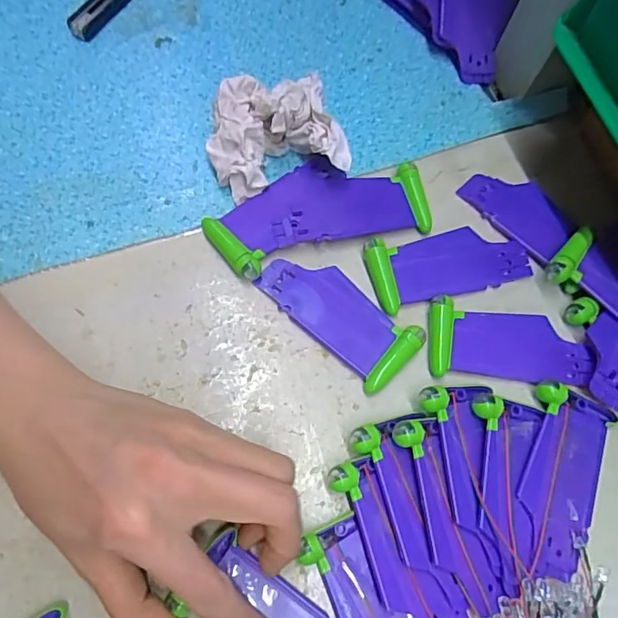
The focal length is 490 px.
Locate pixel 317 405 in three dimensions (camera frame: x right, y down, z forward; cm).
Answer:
(0.4, 5.1, 25.0)

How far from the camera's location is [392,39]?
0.355m

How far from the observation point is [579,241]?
0.283 meters

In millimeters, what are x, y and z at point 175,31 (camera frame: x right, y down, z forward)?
(-87, -176, 336)

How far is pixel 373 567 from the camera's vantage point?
0.705 feet

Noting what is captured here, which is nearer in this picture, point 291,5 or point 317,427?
point 317,427

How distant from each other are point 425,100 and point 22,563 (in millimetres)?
342

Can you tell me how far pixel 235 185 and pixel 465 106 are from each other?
16.1cm

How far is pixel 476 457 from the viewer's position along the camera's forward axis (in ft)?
0.777

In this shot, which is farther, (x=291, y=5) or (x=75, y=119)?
(x=291, y=5)

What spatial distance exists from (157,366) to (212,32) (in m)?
0.224

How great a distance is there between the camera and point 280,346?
0.261 meters

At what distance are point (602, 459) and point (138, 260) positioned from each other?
0.865 ft

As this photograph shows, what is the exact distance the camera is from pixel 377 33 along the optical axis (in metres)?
0.356

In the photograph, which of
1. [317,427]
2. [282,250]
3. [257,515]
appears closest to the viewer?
[257,515]

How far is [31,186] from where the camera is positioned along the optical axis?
0.925 ft

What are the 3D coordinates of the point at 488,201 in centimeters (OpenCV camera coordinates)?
(10.6, -6.2, 30.3)

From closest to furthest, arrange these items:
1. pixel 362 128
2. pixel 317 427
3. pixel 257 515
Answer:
pixel 257 515
pixel 317 427
pixel 362 128

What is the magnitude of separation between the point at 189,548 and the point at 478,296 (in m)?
0.198

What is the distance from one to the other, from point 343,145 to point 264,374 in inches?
5.14

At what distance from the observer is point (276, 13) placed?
0.352 metres

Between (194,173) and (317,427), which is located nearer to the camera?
(317,427)

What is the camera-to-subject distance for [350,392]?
0.254 meters
